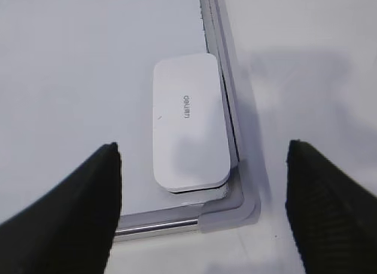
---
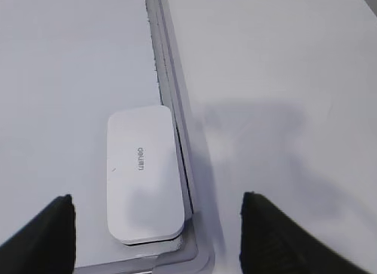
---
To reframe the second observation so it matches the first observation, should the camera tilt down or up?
down
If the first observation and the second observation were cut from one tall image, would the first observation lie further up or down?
down
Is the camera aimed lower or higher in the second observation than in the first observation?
higher
